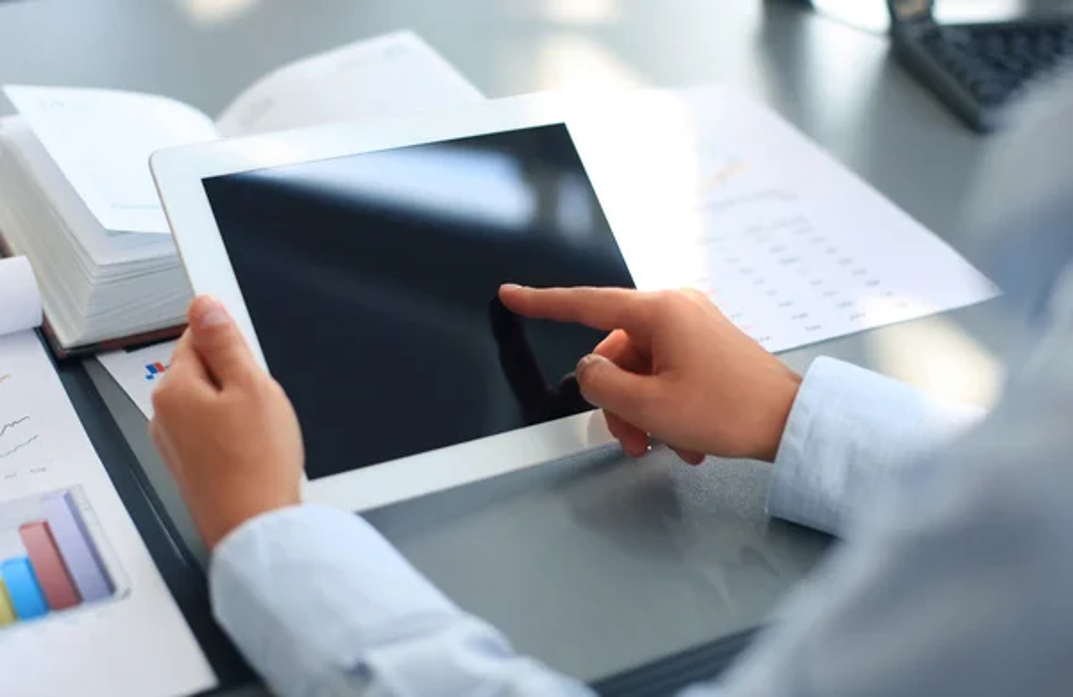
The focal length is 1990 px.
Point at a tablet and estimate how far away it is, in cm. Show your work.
Position in the image: (406, 286)
Endpoints: (167, 151), (610, 436)
Size in the image = √((610 − 167)² + (436 − 151)²) = 527 px
Actual size ≈ 26.5 cm
Depth = focal length × actual size ÷ size in the image = 1990 × 26.5 ÷ 527 = 100.1 cm
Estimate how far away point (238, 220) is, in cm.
98.6
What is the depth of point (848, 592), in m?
0.718
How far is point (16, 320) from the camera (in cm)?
105.3
